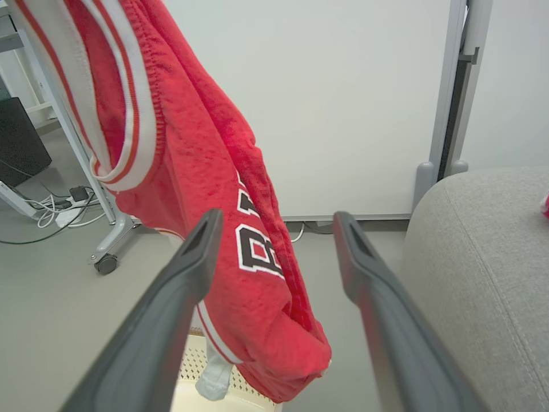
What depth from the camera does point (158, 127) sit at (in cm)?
14.3

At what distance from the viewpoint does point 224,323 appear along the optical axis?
0.160m

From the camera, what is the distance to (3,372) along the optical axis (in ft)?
2.018

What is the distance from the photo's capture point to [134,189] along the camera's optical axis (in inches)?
6.65

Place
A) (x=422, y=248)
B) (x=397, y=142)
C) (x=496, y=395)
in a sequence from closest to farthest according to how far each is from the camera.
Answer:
(x=496, y=395)
(x=422, y=248)
(x=397, y=142)

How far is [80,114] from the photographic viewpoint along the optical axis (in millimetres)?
144

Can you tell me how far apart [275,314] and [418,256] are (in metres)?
0.351

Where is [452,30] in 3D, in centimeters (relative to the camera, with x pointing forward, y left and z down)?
(53.4, -35.8, -35.4)

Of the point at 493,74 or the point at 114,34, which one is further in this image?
the point at 493,74

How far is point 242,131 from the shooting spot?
0.156m

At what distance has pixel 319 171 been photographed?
29.67 inches

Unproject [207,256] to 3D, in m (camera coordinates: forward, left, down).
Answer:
(0.085, 0.020, 0.015)

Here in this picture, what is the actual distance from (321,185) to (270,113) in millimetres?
239

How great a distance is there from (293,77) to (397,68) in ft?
0.746

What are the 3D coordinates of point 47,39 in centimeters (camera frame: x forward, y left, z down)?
(12.4, 10.4, -7.6)

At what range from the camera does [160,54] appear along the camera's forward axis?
133mm

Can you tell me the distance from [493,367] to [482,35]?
0.612 m

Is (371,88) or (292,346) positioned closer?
(292,346)

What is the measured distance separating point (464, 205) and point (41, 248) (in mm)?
1321

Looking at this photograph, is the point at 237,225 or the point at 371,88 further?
the point at 371,88

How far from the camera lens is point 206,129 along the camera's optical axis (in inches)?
5.72

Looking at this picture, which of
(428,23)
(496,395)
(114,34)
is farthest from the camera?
(428,23)

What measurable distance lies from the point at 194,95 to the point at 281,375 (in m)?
0.166
